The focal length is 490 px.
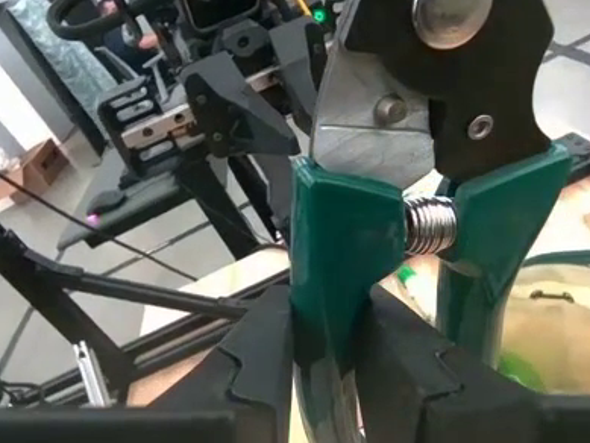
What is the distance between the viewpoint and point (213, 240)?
285.2 centimetres

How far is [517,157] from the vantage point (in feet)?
0.29

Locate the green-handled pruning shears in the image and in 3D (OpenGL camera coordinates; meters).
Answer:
[428,173], at (0.024, 0.009, -0.089)

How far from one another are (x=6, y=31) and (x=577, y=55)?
5039 millimetres

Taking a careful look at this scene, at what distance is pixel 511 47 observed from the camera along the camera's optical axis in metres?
0.08

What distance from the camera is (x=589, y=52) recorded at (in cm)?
265.4

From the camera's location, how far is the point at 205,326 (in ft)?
2.45

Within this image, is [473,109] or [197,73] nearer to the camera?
[473,109]

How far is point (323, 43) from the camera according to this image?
276mm

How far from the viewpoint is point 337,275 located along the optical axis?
9.0 cm

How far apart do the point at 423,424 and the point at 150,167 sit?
0.27m

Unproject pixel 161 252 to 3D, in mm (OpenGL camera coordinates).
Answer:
(-833, -194, -3021)

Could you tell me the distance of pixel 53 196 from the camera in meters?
4.75

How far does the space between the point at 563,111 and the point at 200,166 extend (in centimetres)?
194.0

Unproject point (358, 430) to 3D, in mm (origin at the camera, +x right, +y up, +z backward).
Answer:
(14, -46, -108)

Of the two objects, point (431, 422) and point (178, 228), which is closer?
point (431, 422)

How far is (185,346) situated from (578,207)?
1.868 ft

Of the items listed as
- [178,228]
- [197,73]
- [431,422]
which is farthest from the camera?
[178,228]
